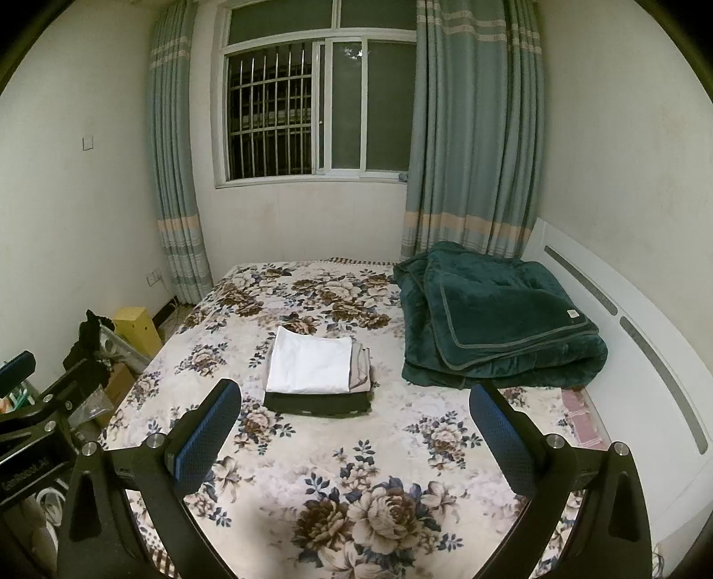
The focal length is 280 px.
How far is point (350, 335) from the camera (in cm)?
110.3
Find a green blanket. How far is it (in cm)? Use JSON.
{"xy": [498, 320], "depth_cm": 79.0}
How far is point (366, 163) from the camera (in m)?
1.57
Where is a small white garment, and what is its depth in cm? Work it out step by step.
Position in the image: (305, 364)
Edge pixels: (271, 358), (350, 370)
Size in pixels = sqrt((350 - 271)**2 + (370 - 358)**2) = 80 px
Real size ~ 23.1 cm
Distance = focal length * real size / size in pixels = 280 * 23.1 / 80 = 80.8 cm
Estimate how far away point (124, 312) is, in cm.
135.6
